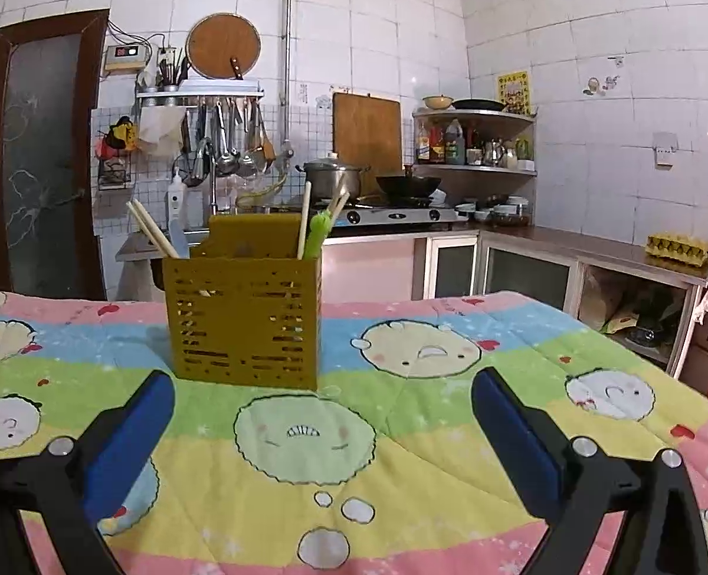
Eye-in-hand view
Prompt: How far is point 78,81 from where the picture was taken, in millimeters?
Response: Maybe 1106 millimeters.

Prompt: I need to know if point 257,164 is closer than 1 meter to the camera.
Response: No

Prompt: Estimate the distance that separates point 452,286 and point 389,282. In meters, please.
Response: Estimated: 0.340 meters.

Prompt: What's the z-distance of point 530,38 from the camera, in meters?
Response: It's about 1.647 meters away.

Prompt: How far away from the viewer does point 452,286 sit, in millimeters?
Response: It's 1681 millimeters away.

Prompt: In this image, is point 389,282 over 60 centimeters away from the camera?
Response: Yes

